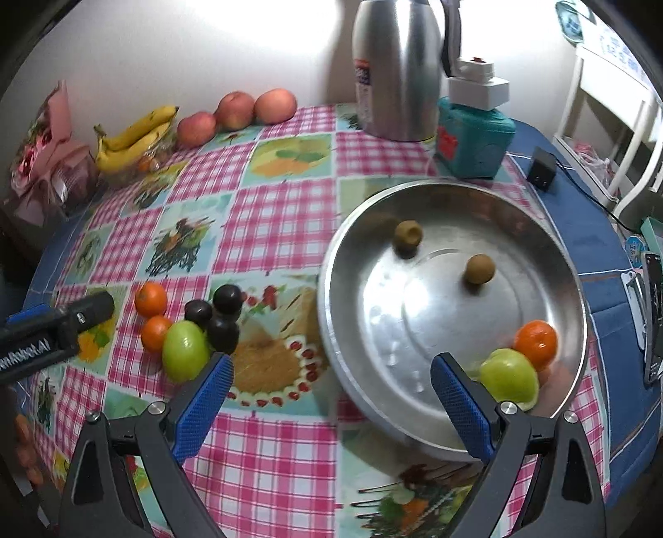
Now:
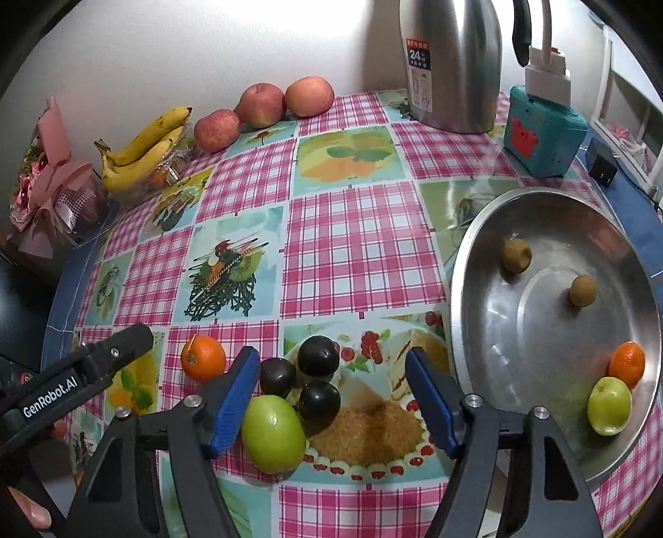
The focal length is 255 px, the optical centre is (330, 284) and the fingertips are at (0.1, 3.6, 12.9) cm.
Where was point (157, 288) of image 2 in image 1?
[128, 253]
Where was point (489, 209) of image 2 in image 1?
[383, 194]
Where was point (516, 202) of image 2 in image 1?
[414, 191]
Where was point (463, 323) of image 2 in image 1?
[339, 284]
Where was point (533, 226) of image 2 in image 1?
[437, 213]
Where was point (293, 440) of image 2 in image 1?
[196, 355]
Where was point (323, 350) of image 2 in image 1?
[230, 292]
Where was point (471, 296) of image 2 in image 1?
[355, 264]
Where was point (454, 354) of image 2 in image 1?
[321, 308]
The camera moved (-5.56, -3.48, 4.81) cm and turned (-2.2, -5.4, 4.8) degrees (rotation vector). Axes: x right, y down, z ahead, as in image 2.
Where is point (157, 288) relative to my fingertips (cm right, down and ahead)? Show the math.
Same point in image 1: (128, 253)
Lens distortion: too large to triangulate
Depth by eye ≈ 23.4 cm
Right of the camera ≈ -19.0 cm
Down from the camera ≈ 0.4 cm
Offset = (right, down, depth) - fingertips = (-19.0, 0.4, 23.4) - (0.1, 3.6, 12.9) = (-19.1, -3.2, 10.5) cm
Between the fingers? no
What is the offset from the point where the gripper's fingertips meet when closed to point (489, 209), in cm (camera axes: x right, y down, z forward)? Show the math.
Same point in image 1: (383, 194)
Lens distortion: too large to triangulate
Depth by eye ≈ 14.7 cm
Right of the camera ≈ 11.2 cm
Down from the camera ≈ -5.3 cm
Offset = (right, down, depth) - fingertips = (11.2, -5.3, 14.7) - (0.1, 3.6, 12.9) = (11.1, -8.9, 1.8) cm
Between the fingers? no
